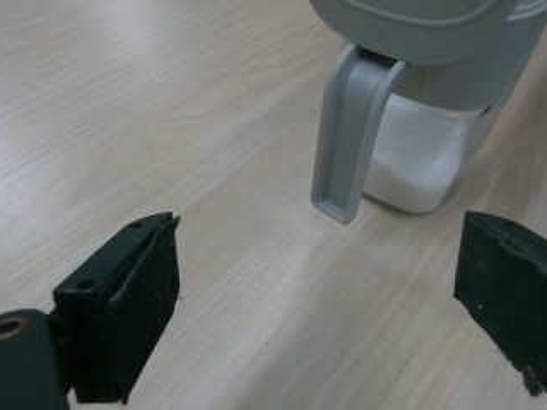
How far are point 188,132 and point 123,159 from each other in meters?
0.044

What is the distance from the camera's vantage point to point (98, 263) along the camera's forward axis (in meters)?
0.072

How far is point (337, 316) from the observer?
0.533 ft

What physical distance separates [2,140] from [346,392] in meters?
0.256

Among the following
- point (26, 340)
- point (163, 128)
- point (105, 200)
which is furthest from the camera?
point (163, 128)

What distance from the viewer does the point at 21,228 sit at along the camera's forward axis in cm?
19.9

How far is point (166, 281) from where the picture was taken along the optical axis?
90 millimetres

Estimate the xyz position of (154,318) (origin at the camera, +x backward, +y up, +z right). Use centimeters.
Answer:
(-8.4, -2.5, -2.6)

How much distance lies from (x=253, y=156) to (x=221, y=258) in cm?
7.5

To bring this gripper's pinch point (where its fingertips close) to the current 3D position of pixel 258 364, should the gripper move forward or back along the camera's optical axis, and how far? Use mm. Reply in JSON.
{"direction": "forward", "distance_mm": 38}

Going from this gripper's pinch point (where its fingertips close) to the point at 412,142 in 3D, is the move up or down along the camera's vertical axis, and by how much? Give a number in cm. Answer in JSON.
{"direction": "up", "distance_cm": 3.5}

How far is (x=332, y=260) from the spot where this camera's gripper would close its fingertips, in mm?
72

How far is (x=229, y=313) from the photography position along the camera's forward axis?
165 mm

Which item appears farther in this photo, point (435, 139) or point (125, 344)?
point (435, 139)

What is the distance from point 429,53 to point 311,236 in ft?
0.342

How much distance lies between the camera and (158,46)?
0.324 meters

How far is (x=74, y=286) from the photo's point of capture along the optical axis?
65 mm

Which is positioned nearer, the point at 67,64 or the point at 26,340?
the point at 26,340

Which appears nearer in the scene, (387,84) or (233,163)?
(387,84)

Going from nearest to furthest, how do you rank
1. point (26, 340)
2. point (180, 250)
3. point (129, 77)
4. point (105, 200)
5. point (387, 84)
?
point (26, 340), point (387, 84), point (180, 250), point (105, 200), point (129, 77)

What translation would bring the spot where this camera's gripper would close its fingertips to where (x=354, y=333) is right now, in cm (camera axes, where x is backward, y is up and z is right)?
(-4.4, -4.8, 2.0)

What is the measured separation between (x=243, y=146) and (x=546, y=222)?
6.99 inches

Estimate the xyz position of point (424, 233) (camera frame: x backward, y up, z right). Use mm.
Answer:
(-189, -15, 79)

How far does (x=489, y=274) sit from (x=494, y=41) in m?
0.085

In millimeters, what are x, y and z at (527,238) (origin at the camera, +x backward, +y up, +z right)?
(-76, -7, 54)

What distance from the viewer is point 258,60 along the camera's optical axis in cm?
30.6

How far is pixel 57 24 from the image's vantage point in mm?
357
